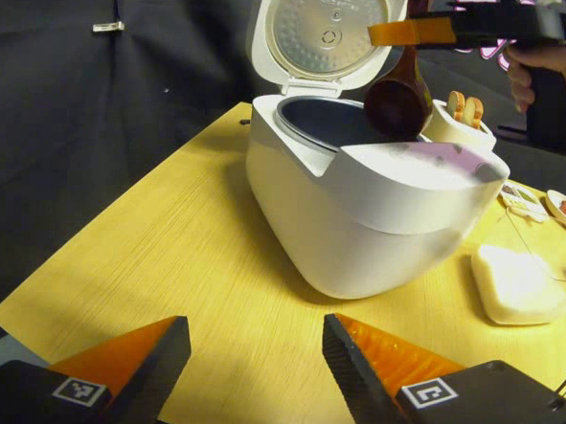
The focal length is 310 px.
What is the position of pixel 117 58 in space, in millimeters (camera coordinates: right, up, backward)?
(-459, 481, -663)

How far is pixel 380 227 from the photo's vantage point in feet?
0.738

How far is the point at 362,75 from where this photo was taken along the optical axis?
0.450m

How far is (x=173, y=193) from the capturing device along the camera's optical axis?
1.415ft

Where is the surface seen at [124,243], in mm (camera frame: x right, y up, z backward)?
(-189, -47, -334)

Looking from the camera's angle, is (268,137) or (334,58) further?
(334,58)

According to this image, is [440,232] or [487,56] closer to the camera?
[440,232]

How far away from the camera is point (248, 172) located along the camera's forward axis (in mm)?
427

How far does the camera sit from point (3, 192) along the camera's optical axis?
493 millimetres

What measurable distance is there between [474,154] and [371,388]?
27.1 centimetres

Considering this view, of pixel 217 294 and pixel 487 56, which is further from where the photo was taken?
pixel 487 56

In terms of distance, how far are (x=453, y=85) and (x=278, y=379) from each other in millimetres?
852

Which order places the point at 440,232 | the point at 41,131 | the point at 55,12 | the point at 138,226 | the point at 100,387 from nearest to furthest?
the point at 100,387 → the point at 440,232 → the point at 138,226 → the point at 55,12 → the point at 41,131

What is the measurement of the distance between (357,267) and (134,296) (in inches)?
8.79

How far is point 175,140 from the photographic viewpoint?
88.9cm

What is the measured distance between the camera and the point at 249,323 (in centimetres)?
29.1

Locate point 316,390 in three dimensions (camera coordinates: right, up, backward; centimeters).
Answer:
(3.6, -19.0, -24.1)

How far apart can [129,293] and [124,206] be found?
0.161 m

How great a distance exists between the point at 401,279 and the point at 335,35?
381 millimetres

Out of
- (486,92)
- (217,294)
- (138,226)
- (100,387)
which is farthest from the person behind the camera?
(486,92)

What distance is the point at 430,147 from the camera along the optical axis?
0.814 ft

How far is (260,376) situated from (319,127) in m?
0.370

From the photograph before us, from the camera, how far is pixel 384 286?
302 mm
